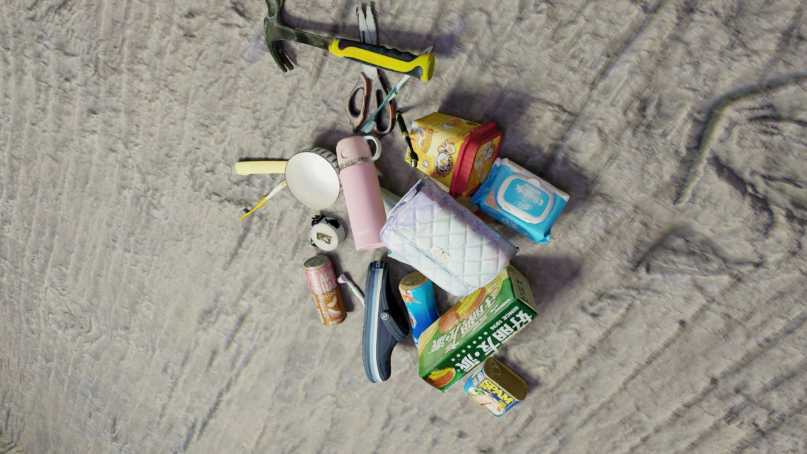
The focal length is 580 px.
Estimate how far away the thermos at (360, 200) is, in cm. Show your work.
Edges: (356, 134), (371, 250)
Real size parallel to the image plane ≈ 20.5 cm
Size in pixels = √((371 - 356)² + (250 - 134)²) = 117 px
Distance from the camera = focal length × real size / size in pixels = 580 × 20.5 / 117 = 101.6 cm
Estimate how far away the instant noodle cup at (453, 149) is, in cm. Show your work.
Edges: (405, 156), (498, 155)
Real size parallel to the image plane ≈ 15.0 cm
Size in pixels = √((498 - 405)² + (156 - 155)²) = 93 px
Distance from the camera = focal length × real size / size in pixels = 580 × 15.0 / 93 = 93.5 cm
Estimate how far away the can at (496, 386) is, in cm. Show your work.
Edges: (476, 370), (517, 403)
Real size parallel to the image plane ≈ 10.6 cm
Size in pixels = √((517 - 476)² + (403 - 370)²) = 53 px
Distance from the camera = focal length × real size / size in pixels = 580 × 10.6 / 53 = 116.0 cm
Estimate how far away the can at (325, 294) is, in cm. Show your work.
Edges: (314, 256), (336, 324)
Real size parallel to the image plane ≈ 15.2 cm
Size in pixels = √((336 - 314)² + (324 - 256)²) = 71 px
Distance from the camera = focal length × real size / size in pixels = 580 × 15.2 / 71 = 124.2 cm
